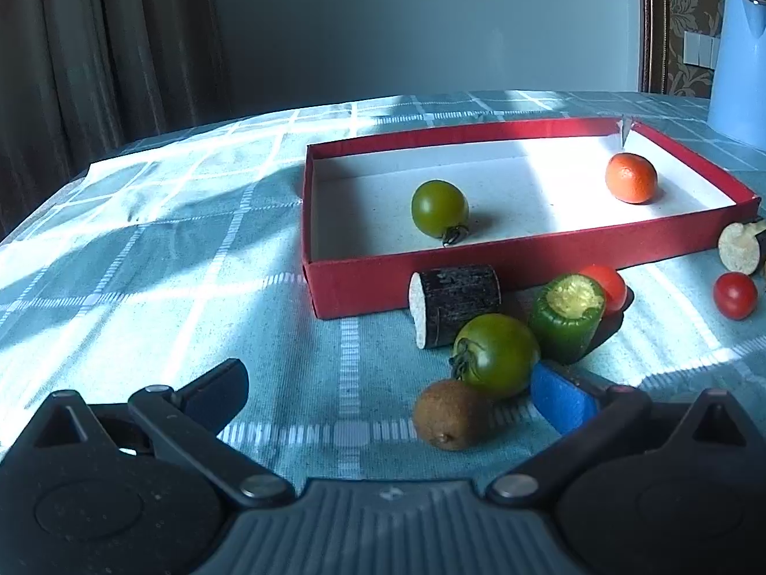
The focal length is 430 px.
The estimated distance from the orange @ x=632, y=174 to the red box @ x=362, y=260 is 220 millimeters.
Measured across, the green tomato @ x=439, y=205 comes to 35 millimeters.
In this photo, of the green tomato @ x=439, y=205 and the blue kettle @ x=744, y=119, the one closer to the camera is the green tomato.
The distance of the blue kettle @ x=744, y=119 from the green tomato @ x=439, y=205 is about 526 millimeters.
